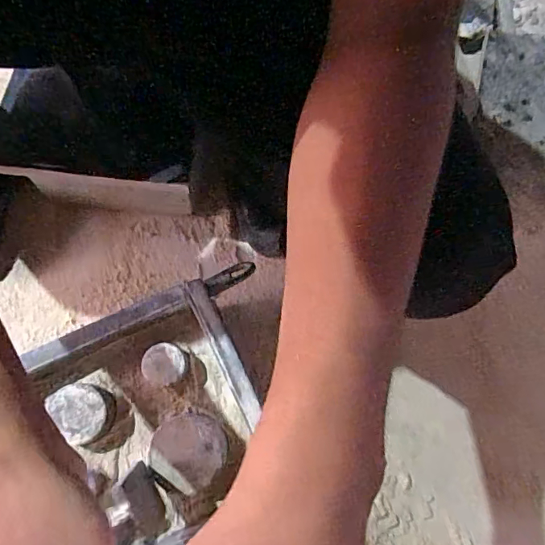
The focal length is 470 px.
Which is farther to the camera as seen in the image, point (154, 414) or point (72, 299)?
point (72, 299)

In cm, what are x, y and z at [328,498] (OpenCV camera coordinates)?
(1.8, 7.3, 15.3)

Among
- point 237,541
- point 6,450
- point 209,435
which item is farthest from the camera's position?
point 209,435

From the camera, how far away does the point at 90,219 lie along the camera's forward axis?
633mm

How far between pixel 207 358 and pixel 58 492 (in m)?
0.28

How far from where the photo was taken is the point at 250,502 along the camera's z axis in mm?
152

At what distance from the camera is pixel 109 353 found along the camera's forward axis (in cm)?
51.3

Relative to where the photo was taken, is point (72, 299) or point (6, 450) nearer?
point (6, 450)

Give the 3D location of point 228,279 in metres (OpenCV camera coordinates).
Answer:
(-0.052, 0.009, 0.556)

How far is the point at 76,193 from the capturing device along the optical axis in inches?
24.04

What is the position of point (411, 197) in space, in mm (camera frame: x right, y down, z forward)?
(66, -35, 223)

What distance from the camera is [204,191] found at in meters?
0.64

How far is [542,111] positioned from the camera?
65.0 centimetres

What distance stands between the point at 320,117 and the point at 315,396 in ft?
0.47

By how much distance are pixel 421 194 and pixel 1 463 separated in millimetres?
245

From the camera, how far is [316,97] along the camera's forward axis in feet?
0.84

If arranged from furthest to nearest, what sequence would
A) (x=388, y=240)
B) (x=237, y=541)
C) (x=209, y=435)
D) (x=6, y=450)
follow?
(x=209, y=435) → (x=6, y=450) → (x=388, y=240) → (x=237, y=541)

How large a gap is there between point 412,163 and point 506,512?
510 millimetres

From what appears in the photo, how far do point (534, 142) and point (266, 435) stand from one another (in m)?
0.65

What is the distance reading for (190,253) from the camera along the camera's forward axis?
2.067ft

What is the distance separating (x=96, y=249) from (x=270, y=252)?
230 millimetres

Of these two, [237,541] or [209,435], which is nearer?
[237,541]

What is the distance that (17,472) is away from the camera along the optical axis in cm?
23.5
